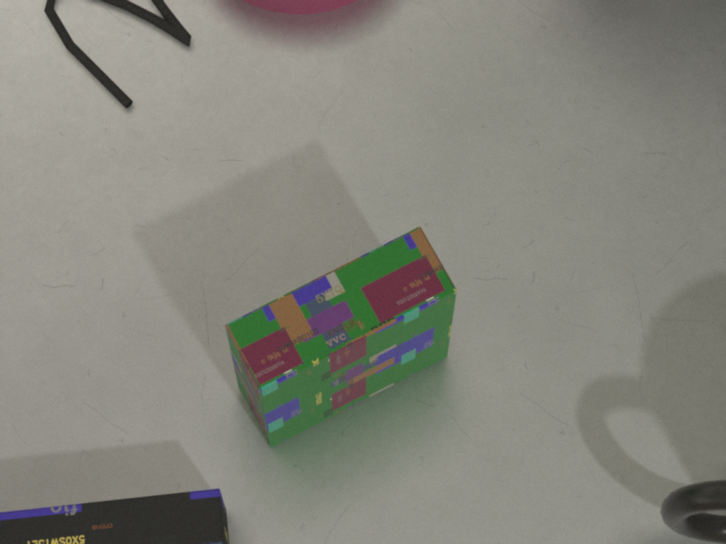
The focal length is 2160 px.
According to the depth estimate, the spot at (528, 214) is eighty-two centimetres from the camera.
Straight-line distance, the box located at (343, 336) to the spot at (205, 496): eight centimetres.
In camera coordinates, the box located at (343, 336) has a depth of seventy-two centimetres.
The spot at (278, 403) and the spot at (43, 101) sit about seventeen centimetres from each other.
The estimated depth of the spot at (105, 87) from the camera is eighty-three centimetres.
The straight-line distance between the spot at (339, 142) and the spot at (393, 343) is twelve centimetres.
